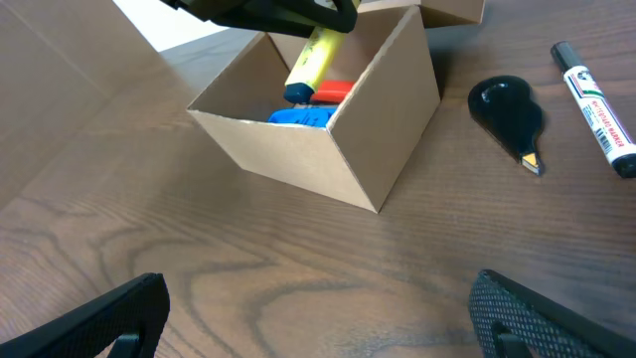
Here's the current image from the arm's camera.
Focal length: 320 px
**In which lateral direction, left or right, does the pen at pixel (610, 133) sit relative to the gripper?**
Right, as far as I can tell.

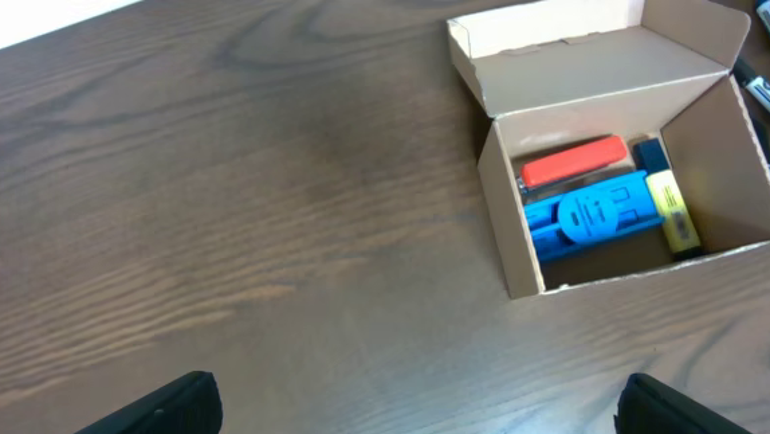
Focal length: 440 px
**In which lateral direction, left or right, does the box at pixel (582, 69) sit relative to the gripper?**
Right, as far as I can tell.

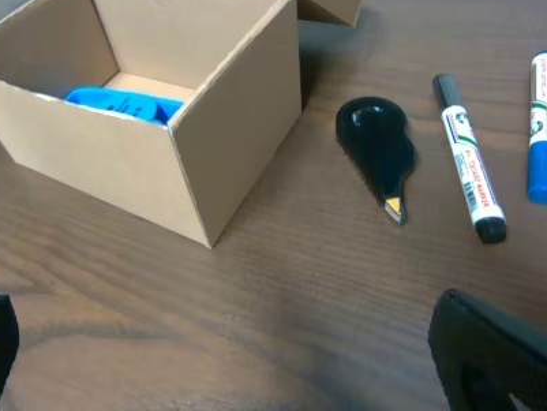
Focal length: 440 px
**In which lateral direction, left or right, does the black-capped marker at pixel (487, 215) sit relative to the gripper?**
Right, as far as I can tell.

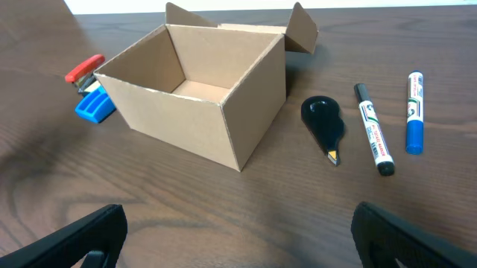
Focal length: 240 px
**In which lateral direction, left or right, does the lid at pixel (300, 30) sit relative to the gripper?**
Right, as far as I can tell.

